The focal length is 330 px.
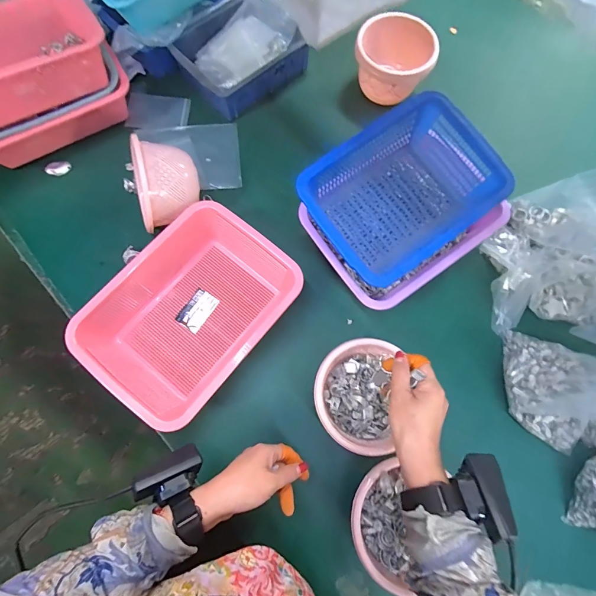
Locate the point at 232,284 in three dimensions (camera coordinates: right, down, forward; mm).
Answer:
(-117, -25, 590)

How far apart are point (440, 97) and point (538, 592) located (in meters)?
0.620

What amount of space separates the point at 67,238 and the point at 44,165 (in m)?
0.143

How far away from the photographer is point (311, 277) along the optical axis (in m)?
0.578

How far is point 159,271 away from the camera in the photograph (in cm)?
54.0

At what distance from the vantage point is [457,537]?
28.3cm

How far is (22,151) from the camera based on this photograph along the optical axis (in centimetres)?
58.1

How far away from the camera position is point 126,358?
1.684ft

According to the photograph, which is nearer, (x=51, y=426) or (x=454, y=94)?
(x=454, y=94)

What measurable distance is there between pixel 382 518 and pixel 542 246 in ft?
1.726

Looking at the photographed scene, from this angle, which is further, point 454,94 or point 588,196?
point 454,94

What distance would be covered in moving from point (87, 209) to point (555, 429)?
91.8cm

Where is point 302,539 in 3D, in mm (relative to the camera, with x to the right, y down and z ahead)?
(7, 354, 490)

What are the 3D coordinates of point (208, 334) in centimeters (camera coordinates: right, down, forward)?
(-14.9, 6.1, 55.7)

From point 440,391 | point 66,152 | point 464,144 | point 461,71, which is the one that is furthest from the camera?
point 461,71

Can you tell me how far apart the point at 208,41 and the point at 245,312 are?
0.553 metres

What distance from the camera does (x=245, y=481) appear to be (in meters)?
0.362

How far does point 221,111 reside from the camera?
0.670 meters

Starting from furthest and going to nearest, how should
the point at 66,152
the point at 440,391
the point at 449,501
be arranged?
the point at 66,152 → the point at 440,391 → the point at 449,501

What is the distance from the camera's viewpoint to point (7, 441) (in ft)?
3.773

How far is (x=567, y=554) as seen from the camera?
0.506 meters

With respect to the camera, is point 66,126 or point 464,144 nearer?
point 464,144

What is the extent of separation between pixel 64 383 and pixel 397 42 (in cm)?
144.7
